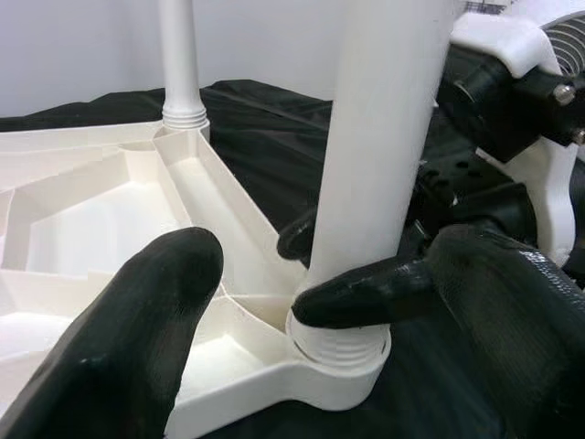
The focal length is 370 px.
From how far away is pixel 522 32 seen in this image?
12.0 cm

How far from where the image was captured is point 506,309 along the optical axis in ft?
0.230

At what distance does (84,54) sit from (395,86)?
483mm

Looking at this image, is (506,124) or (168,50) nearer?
(506,124)

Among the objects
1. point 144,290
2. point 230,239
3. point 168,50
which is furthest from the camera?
point 168,50

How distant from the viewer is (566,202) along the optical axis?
0.498 ft

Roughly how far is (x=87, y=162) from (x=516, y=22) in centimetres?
32.3

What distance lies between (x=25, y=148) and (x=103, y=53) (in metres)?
0.216

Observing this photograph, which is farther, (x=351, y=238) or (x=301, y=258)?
(x=301, y=258)

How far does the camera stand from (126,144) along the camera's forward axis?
1.145 feet

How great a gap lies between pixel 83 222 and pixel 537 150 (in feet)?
0.949

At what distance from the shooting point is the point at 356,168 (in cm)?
13.2

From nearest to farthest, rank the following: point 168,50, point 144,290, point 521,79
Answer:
point 144,290 → point 521,79 → point 168,50

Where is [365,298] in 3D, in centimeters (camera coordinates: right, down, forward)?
(2.6, 3.0, 14.2)

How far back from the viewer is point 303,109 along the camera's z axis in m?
0.537

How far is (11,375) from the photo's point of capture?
159 millimetres

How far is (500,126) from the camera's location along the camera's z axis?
0.129 m

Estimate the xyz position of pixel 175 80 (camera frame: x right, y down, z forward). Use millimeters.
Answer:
(-126, -146, 385)

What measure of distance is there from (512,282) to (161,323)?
6.6 centimetres

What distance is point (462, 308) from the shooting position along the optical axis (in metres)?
0.085

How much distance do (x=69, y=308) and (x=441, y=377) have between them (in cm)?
21.1

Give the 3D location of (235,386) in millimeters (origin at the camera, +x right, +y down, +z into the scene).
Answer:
(-26, 72, 160)

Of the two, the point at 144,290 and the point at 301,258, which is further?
the point at 301,258
